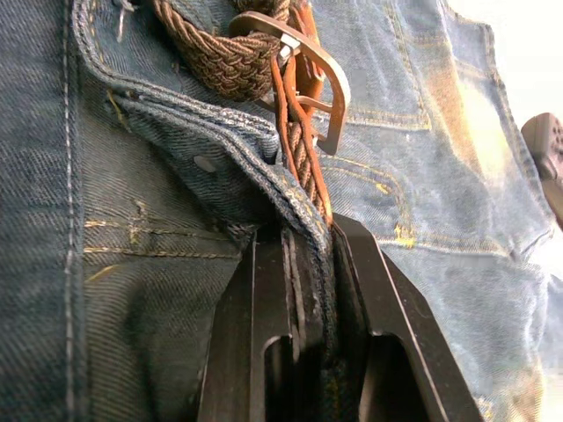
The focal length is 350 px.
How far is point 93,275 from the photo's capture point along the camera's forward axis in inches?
3.58

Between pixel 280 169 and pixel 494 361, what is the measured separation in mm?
221

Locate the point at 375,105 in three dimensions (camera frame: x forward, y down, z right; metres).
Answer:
(0.223, -0.067, 0.061)

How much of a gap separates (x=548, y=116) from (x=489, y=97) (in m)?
0.12

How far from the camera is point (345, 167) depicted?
0.569 ft

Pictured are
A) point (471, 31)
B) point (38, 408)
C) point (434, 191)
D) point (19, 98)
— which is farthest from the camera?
point (471, 31)

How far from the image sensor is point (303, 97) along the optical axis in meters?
0.11

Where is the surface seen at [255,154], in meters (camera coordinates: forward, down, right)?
(0.078, -0.013, -0.005)

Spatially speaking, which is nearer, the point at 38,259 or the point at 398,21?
the point at 38,259

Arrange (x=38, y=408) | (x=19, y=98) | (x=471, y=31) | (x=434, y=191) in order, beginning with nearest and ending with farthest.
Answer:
1. (x=38, y=408)
2. (x=19, y=98)
3. (x=434, y=191)
4. (x=471, y=31)

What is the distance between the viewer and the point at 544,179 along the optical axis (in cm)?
43.4

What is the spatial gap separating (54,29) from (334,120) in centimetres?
9.1

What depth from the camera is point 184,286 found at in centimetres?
10.5

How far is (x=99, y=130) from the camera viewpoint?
105 mm

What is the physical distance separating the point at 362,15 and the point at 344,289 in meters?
0.24

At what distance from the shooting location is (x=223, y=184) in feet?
0.30

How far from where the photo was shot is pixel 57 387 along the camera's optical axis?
0.255ft

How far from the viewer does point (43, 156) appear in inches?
3.76

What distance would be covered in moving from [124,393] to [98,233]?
0.04 meters

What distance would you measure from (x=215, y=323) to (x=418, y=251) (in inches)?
6.51

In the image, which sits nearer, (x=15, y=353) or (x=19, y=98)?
(x=15, y=353)

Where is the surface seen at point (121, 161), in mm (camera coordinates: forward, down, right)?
(106, -15, -48)

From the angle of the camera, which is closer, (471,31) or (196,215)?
(196,215)
